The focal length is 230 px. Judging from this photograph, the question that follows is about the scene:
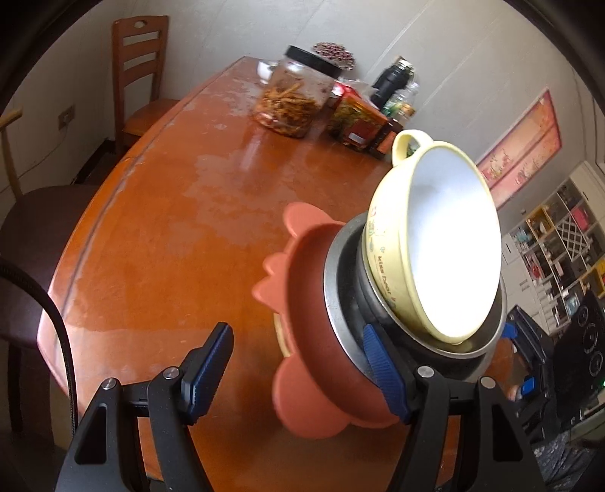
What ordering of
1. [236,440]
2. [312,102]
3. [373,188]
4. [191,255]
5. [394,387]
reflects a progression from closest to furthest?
[394,387] < [236,440] < [191,255] < [312,102] < [373,188]

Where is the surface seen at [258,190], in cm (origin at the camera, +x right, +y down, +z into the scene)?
(-4.2, -7.3, 22.1)

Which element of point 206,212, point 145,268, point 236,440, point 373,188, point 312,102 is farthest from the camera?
point 373,188

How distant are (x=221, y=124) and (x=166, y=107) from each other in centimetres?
88.1

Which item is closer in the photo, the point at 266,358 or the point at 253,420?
the point at 253,420

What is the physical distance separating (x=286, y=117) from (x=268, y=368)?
1.060 feet

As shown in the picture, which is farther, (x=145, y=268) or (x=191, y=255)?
(x=191, y=255)

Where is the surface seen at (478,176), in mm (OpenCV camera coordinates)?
(111, -55, 106)

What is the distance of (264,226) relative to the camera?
20.0 cm

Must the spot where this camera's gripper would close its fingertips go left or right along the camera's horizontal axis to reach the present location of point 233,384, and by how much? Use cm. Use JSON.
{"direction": "left", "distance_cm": 3.9}

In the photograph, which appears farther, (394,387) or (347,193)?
(347,193)

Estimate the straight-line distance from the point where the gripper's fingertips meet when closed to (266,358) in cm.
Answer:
3.5

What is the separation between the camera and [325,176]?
0.301m

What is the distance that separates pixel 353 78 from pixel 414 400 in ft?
3.982

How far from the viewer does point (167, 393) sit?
0.061 metres

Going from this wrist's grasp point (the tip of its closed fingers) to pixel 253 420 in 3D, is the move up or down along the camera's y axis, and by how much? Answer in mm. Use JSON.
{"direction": "down", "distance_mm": 58}

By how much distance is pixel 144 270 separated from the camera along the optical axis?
0.129 metres

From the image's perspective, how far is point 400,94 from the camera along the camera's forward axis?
518mm

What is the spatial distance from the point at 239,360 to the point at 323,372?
0.054 m

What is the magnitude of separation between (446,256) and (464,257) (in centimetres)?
1.5

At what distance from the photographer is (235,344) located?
0.135 m

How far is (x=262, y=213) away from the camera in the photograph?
20.6 cm

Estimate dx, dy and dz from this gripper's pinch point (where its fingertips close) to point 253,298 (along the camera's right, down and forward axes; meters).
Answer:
(-0.032, -0.011, 0.028)

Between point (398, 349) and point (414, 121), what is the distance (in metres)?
1.470

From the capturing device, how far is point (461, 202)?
11.8 centimetres

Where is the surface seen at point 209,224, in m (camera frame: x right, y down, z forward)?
(-0.072, -0.031, 0.173)

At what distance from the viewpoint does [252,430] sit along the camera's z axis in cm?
11.0
